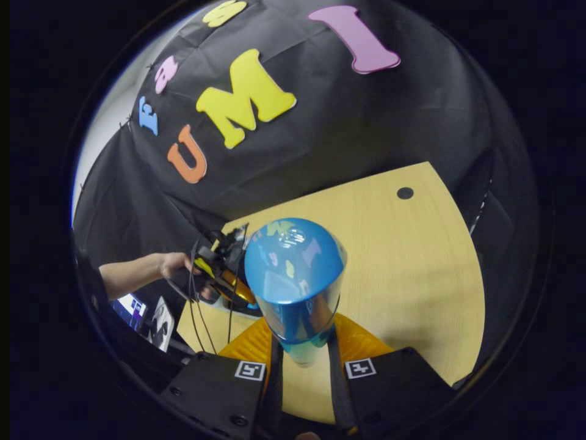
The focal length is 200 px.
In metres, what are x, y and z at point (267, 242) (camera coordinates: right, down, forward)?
(-0.009, 0.009, 0.069)

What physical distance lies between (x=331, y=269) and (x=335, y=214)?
0.613m

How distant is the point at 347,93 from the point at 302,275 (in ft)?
2.139

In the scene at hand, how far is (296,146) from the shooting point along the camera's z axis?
0.686 m

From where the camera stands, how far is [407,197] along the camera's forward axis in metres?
0.523

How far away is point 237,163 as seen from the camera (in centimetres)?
78.1

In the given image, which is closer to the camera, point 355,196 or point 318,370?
point 318,370

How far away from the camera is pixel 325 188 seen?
811 mm

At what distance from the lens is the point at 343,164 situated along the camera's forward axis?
707mm

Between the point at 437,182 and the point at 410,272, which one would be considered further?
the point at 437,182

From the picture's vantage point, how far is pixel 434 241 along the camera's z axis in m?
0.386

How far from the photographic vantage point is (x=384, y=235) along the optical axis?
48.6cm

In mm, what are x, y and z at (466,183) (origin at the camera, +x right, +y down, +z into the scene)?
(724, -203, 599)

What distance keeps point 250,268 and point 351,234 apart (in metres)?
0.523

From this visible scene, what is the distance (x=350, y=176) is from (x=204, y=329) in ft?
2.900

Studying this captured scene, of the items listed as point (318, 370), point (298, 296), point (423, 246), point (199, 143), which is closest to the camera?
point (298, 296)

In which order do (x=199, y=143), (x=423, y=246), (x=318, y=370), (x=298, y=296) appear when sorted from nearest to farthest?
(x=298, y=296)
(x=318, y=370)
(x=423, y=246)
(x=199, y=143)

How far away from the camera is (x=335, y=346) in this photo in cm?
8.5

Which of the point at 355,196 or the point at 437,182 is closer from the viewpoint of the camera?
the point at 437,182

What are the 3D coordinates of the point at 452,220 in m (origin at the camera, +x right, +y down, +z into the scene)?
(0.393, -0.011, 0.386)

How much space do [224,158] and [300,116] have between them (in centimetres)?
36.4

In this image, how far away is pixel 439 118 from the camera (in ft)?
1.486

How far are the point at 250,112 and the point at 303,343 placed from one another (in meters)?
0.735
